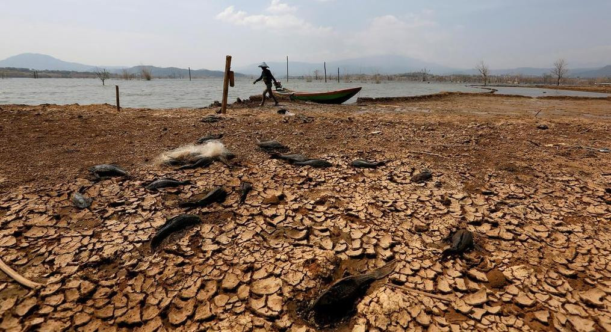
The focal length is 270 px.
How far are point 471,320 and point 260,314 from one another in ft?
5.47

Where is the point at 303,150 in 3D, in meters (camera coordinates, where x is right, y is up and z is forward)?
(-0.04, 0.34, 6.09)

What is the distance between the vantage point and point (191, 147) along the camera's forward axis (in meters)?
5.42

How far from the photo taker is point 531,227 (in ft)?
10.7

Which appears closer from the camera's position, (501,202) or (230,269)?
(230,269)

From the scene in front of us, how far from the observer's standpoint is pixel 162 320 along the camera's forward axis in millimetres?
2135

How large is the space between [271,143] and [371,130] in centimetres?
328

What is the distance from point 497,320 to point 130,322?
9.37ft

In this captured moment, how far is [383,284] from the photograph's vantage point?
8.14 ft

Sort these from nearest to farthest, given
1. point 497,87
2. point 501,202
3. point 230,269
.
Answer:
point 230,269
point 501,202
point 497,87

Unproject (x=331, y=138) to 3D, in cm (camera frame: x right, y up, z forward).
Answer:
(69, 71, 704)

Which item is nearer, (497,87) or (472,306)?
(472,306)

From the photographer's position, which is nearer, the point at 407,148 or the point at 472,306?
the point at 472,306

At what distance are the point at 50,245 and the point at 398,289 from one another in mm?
3496

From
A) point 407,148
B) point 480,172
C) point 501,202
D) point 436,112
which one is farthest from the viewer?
point 436,112

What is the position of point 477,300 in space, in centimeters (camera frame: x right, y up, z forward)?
(147, -115, 231)

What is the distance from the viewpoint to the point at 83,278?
8.06 ft

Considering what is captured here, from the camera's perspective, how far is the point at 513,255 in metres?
2.83

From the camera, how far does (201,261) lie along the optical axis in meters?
2.72

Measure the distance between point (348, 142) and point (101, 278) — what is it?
5415mm

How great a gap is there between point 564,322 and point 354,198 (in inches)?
94.2

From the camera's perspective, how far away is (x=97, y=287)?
2377mm

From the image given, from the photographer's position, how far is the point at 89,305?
2213 mm
